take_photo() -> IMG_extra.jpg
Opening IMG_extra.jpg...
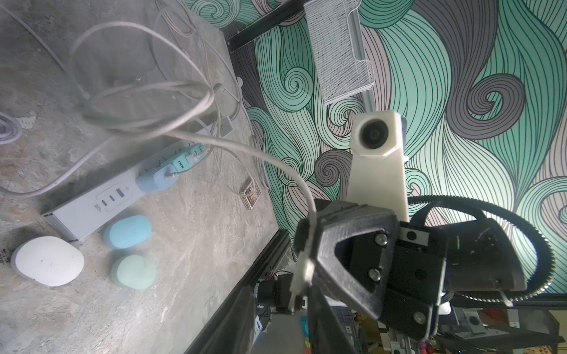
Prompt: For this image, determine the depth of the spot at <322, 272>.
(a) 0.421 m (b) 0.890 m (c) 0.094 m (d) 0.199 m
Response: c

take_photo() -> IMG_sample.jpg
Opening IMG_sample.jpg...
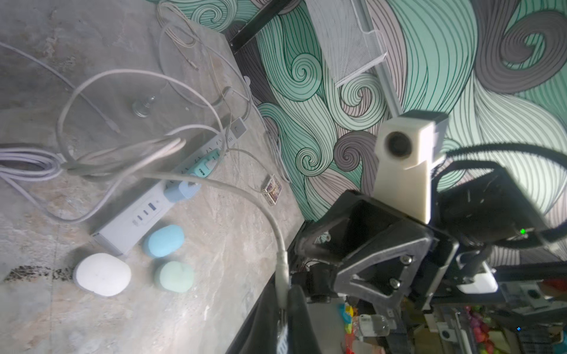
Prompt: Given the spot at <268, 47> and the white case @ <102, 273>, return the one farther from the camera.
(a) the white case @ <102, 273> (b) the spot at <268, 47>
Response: b

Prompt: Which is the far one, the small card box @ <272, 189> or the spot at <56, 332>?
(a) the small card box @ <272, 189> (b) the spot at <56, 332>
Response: a

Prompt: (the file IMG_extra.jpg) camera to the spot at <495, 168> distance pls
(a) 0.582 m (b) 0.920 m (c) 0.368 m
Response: a

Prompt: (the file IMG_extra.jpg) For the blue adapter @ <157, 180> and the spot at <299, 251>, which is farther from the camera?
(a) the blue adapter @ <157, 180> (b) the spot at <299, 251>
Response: a

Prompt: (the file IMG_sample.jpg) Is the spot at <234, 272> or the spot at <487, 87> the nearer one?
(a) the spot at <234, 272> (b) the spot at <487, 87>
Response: a

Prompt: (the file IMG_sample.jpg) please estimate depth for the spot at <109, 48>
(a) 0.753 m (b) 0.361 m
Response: b

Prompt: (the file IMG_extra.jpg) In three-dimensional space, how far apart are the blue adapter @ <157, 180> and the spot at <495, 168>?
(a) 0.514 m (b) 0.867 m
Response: b

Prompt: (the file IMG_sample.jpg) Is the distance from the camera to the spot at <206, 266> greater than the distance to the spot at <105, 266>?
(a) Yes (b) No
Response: a

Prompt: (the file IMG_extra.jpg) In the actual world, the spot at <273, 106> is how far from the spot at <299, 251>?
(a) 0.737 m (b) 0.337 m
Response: a

